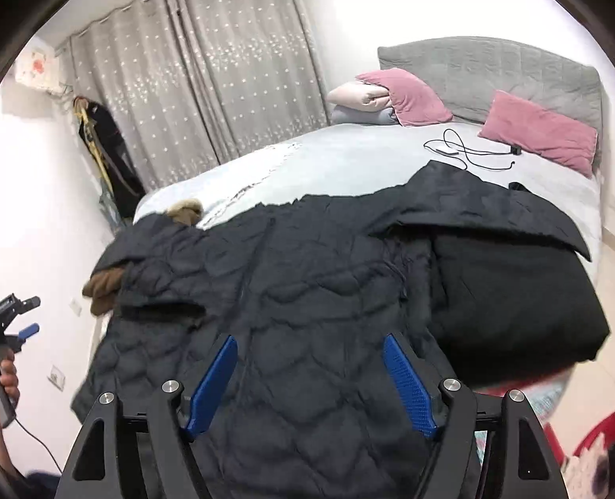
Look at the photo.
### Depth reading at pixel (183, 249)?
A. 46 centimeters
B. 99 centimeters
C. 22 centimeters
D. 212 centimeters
A

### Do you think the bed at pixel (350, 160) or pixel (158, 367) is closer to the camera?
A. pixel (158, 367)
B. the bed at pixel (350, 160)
A

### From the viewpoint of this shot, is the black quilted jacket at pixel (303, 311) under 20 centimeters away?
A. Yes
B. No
B

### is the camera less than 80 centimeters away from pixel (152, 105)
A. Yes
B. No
B

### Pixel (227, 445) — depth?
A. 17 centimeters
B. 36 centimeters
A

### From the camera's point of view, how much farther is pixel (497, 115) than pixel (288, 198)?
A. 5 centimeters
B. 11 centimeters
B

